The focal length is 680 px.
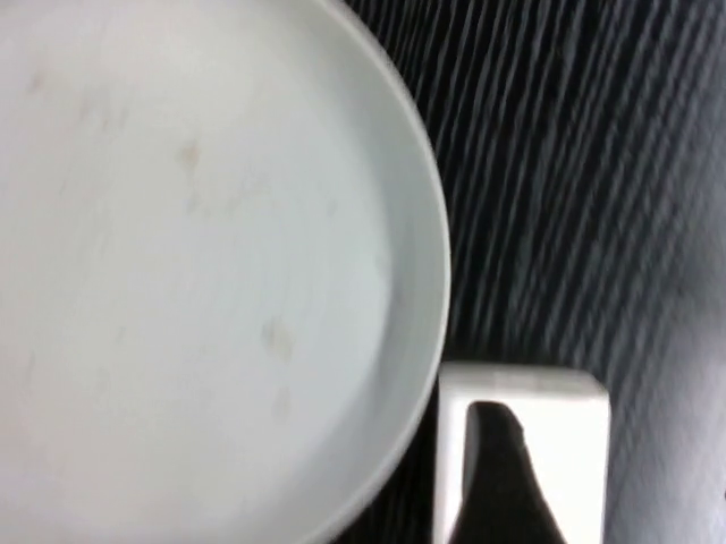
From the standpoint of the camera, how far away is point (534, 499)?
8.1 cm

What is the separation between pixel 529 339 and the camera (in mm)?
217

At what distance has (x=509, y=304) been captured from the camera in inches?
8.54

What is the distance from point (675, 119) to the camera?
208 mm

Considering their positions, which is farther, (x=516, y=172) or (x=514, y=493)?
(x=516, y=172)

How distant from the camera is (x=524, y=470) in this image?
0.087 m

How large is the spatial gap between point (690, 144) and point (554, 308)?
0.063 metres

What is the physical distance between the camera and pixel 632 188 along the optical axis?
8.29 inches

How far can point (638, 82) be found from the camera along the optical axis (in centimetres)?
20.8

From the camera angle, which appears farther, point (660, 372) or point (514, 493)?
point (660, 372)

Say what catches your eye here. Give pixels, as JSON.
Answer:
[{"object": "small white block", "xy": [556, 414]}]

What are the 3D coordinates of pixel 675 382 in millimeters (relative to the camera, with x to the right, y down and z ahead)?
(99, 32, 215)

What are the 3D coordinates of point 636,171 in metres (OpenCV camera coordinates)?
(0.085, -0.033, 0.210)

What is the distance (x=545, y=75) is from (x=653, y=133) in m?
0.037

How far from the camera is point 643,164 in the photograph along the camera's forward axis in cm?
21.0

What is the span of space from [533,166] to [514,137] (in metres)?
0.011

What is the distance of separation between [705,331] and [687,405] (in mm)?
24

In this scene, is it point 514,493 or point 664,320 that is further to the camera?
point 664,320
